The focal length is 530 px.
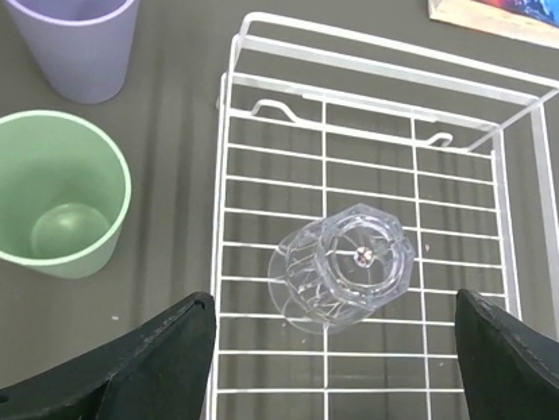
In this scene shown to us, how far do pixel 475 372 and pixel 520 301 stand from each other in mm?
418

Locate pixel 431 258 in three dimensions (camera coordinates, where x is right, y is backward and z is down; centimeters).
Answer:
(14.2, -48.1, 4.5)

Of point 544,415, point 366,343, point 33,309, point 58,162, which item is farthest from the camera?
point 366,343

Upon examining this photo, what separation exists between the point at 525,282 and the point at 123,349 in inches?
19.03

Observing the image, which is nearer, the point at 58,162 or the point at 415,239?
the point at 58,162

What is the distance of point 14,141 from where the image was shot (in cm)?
32.0

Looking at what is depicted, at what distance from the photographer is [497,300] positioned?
484 millimetres

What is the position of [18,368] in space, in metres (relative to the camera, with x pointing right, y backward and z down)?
(-0.182, -0.380, 0.111)

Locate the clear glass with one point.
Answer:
[343,265]

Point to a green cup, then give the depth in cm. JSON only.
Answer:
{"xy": [39, 188], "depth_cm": 38.8}

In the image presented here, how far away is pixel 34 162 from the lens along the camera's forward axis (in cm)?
35.4

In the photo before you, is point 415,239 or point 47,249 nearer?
point 47,249

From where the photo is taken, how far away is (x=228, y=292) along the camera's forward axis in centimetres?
42.9

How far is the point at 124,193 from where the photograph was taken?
1.012ft

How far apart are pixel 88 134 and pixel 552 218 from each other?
34.3 centimetres

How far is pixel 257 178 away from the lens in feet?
1.505

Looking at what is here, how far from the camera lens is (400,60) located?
535 millimetres

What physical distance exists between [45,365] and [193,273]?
0.402 feet

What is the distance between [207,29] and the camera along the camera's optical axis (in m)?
0.493
